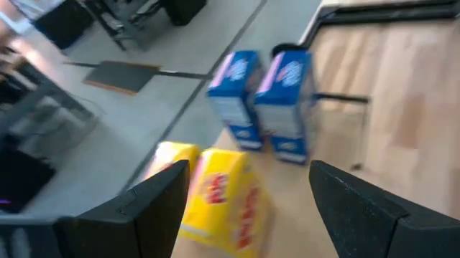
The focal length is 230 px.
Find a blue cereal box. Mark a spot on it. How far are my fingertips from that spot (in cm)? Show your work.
Where the fingertips would meet: at (253, 171), depth ≈ 11.0 cm
Blue cereal box: at (235, 83), depth ≈ 25.0 cm
Forward = object depth − fingertip depth = 25.0 − 11.0 = 14.0 cm
Right of the fingertips ≈ -0.6 cm
Down from the fingertips ≈ -7.0 cm
Total distance = √(forward² + right² + down²) = √(14.0² + (-0.6)² + (-7.0)²) = 15.7 cm
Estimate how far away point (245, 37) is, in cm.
256.9
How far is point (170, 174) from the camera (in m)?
0.087
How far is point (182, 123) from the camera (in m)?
2.064
